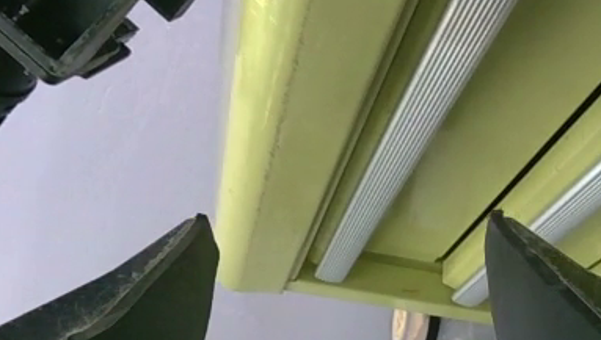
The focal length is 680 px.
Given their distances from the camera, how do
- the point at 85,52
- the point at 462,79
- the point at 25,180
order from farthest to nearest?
the point at 25,180, the point at 85,52, the point at 462,79

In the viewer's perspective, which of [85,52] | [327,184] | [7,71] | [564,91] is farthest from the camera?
[7,71]

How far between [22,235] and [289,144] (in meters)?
0.651

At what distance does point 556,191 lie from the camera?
211 mm

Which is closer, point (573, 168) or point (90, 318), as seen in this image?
point (90, 318)

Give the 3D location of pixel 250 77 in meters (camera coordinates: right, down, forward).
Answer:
(-0.012, -0.024, 0.174)

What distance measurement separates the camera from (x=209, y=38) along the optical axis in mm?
790

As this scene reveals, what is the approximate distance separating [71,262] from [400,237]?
571 mm

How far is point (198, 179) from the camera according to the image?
0.782m

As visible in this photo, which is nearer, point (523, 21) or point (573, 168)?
point (523, 21)

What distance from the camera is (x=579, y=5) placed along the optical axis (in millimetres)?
156

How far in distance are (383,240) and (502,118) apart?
0.102 meters

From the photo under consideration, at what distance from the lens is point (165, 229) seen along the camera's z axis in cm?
77.7

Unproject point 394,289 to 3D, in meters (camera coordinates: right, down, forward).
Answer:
(0.042, 0.052, 0.295)

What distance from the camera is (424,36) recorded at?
0.502 ft

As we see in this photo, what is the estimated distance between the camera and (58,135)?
30.39 inches

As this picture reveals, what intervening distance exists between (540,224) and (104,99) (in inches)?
25.02

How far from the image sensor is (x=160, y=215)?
0.777 meters

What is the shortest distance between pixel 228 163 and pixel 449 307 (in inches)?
5.25

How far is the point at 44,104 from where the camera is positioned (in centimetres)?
77.2

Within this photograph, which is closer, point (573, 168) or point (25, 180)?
point (573, 168)

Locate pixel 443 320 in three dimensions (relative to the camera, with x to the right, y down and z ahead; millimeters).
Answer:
(116, 121, 539)

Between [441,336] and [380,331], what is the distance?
0.258 m
